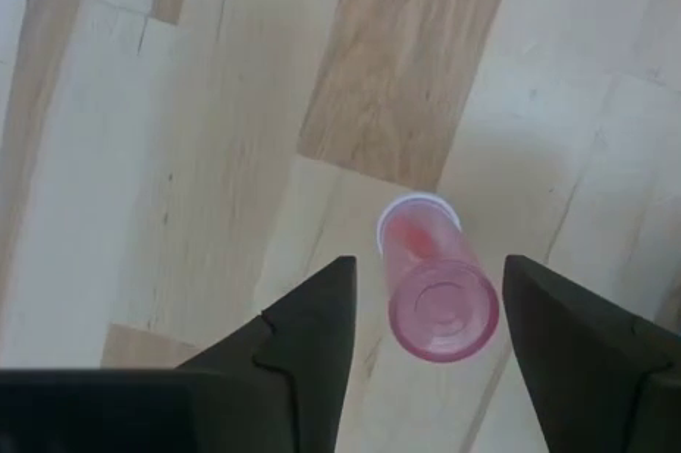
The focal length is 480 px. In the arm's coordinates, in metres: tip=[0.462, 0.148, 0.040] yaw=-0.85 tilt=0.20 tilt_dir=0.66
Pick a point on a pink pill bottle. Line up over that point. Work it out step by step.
Pink pill bottle: at (438, 298)
Where the gripper would land: (434, 273)
Gap right in the picture ≈ -0.002 m
Gap up in the picture ≈ 0.001 m
Picture right, in the arm's axes = (cos(yaw), sin(yaw)) = (cos(-0.85), sin(-0.85)) = (0.660, -0.751)
Picture up, in the arm's axes = (-sin(yaw), cos(yaw)) = (0.751, 0.660)
Move = gap right × picture right + gap up × picture up = -0.002 × (0.660, -0.751) + 0.001 × (0.751, 0.660) = (-0.001, 0.002) m
New position = tip + move = (0.462, 0.148) + (-0.001, 0.002) = (0.461, 0.150) m
Length of the move = √((-0.001)² + 0.002²) = 0.002 m
Lined up before the move (within 0.02 m)? 0.002 < 0.02, so yes
